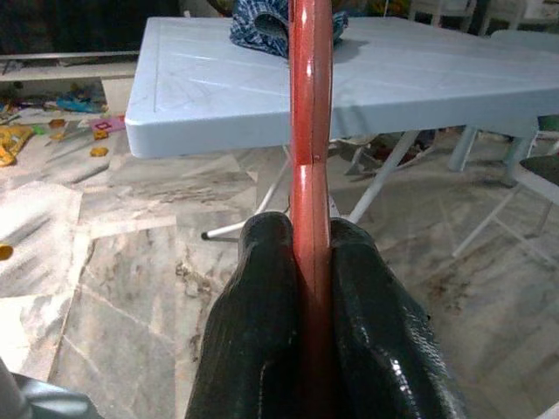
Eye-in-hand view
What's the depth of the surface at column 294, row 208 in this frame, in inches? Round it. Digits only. 3
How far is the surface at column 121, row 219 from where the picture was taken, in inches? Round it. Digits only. 51
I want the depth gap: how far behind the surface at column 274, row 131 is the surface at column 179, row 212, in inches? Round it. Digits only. 37
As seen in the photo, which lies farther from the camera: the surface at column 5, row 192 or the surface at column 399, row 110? surface at column 5, row 192
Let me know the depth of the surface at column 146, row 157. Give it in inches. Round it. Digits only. 16
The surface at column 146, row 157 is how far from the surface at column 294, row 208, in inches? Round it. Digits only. 14
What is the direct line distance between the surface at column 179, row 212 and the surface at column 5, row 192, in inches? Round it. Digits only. 29
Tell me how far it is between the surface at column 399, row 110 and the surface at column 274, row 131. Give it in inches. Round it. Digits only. 7
